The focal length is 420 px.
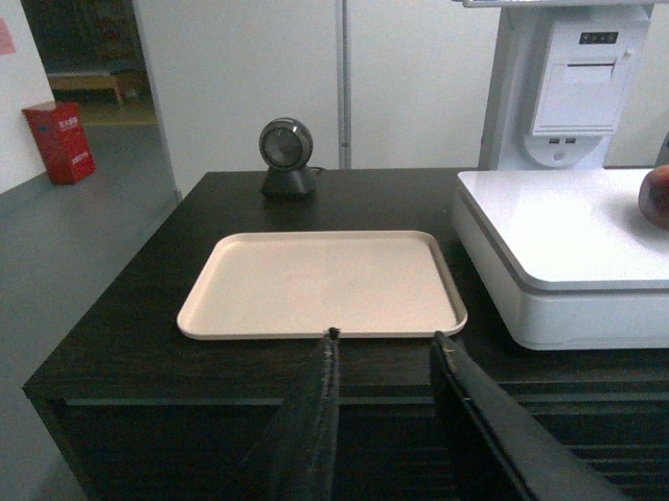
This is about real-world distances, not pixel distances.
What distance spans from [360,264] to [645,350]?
1.027ft

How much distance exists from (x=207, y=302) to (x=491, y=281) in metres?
0.313

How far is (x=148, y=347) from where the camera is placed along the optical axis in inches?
16.41

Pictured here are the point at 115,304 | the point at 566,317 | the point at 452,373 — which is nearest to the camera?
the point at 452,373

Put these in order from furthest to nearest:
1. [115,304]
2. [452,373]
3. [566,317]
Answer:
[115,304]
[566,317]
[452,373]

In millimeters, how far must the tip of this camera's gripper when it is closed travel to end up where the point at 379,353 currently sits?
308

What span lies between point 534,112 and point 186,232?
0.538 m

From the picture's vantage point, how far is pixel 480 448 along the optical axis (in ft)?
0.242

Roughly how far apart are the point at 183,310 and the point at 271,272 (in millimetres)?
121

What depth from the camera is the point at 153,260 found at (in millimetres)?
567

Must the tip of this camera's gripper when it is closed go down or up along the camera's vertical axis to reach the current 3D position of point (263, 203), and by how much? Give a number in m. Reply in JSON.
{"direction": "up", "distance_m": 0.119}

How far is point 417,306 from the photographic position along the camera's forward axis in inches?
18.04

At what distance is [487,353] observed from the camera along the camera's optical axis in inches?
15.46

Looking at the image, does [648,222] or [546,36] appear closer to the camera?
[648,222]

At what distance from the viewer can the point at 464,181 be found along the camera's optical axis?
0.552 meters

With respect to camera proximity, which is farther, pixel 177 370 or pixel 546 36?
pixel 546 36

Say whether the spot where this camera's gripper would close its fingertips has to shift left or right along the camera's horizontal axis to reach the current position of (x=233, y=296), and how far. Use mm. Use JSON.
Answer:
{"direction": "left", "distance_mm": 136}

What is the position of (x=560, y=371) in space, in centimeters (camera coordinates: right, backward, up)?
(19.6, -37.4, -10.2)

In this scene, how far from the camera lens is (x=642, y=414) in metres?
0.365

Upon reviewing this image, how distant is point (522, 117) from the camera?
2.036 ft

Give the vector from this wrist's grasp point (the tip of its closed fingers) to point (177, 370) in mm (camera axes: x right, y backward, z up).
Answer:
(-164, -290, -83)

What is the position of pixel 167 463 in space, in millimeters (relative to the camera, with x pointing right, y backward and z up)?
(-175, -413, -206)

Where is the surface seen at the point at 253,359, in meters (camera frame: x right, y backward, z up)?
(-0.086, -0.400, -0.097)

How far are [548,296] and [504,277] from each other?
0.050 m

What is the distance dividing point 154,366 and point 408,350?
0.242m

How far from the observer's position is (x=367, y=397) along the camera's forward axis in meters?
0.366
